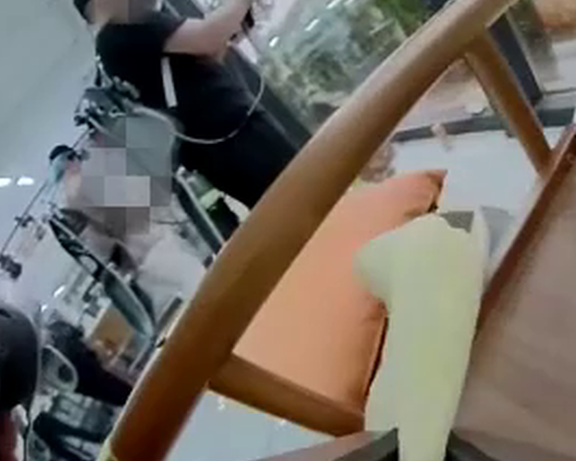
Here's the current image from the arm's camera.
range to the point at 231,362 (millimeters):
143
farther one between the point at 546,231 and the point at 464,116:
point at 464,116
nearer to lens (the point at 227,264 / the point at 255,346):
point at 227,264
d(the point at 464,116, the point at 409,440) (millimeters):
1031
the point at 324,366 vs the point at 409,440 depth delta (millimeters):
356
